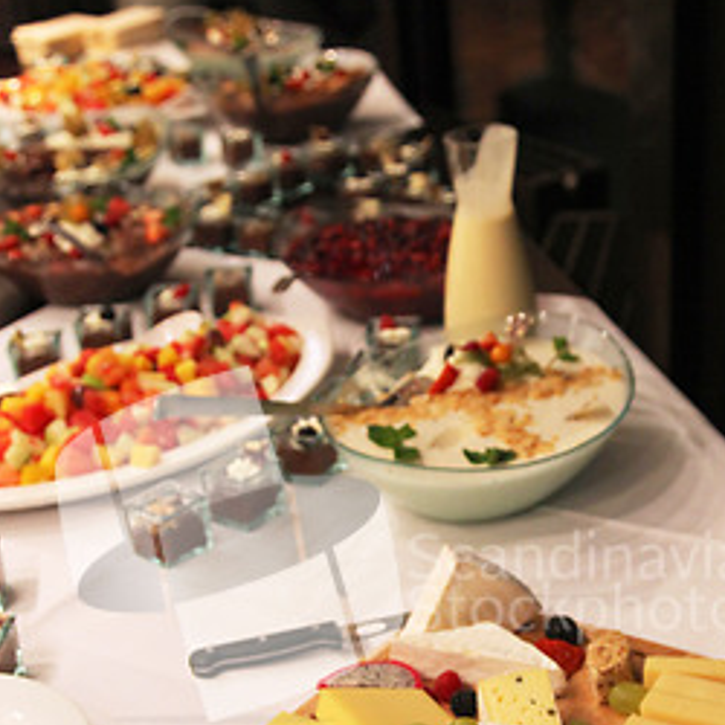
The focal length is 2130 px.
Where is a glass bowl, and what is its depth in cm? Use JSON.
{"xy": [482, 477], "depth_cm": 152.4}
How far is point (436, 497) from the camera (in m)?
1.55
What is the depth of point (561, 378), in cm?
167.0
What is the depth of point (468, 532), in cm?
158.1
